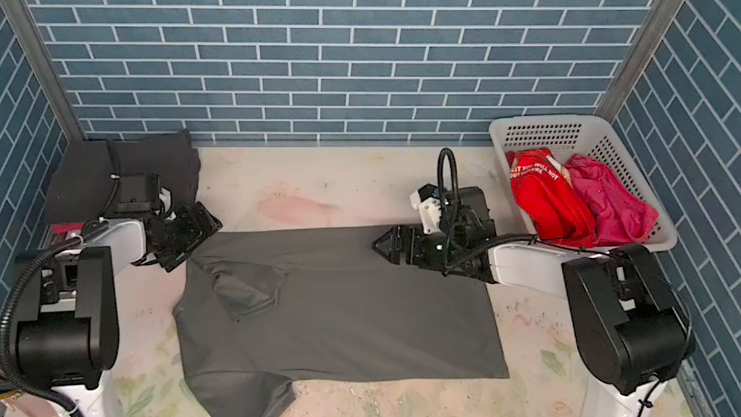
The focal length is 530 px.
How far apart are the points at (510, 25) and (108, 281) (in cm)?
86.9
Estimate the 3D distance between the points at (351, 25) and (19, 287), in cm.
76.6
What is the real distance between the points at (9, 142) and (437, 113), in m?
0.875
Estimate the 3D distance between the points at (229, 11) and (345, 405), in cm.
73.3
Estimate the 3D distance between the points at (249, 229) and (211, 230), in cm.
17.1
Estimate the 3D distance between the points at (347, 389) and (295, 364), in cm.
9.6
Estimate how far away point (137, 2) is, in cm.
99.8
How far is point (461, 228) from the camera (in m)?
0.818
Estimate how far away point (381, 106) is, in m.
1.186
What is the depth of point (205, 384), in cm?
88.1
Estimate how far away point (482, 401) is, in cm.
87.2
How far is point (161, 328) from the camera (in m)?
0.949
